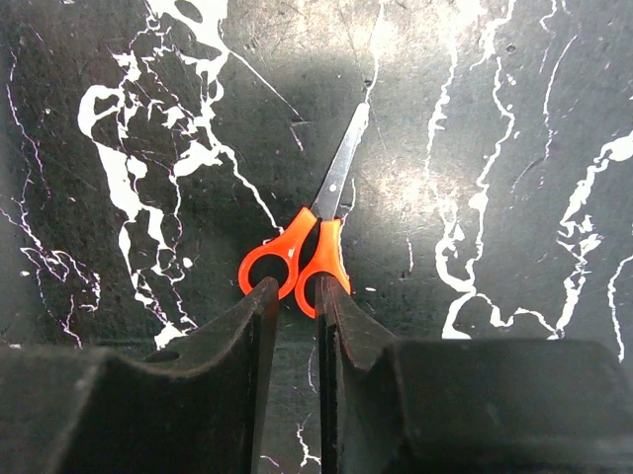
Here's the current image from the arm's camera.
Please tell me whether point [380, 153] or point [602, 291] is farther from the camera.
point [602, 291]

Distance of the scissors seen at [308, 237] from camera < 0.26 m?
yep

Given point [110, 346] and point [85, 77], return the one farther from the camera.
point [110, 346]

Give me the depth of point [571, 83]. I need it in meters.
0.138 m

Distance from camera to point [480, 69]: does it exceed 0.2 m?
nope

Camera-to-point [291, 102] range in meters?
0.140 m

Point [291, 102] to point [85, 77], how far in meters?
0.074 m

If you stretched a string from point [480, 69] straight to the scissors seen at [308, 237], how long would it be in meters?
0.088 m

